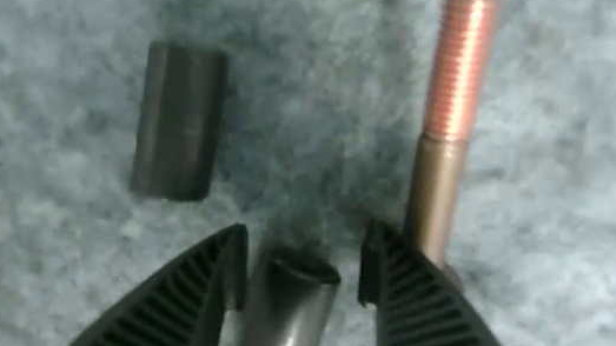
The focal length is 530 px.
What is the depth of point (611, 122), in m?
0.119
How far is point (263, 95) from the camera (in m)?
0.125
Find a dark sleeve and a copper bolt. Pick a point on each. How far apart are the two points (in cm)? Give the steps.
Dark sleeve: pixel (279, 333), depth ≈ 11.8 cm
Copper bolt: pixel (449, 112), depth ≈ 10.3 cm
Gap in the image plane ≈ 5.9 cm
Depth gap = 11.8 − 10.3 = 1.5 cm
Distance = √(gap in the image plane² + depth gap²) = √(5.9² + 1.5²) = 6.1 cm
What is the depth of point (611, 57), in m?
0.117
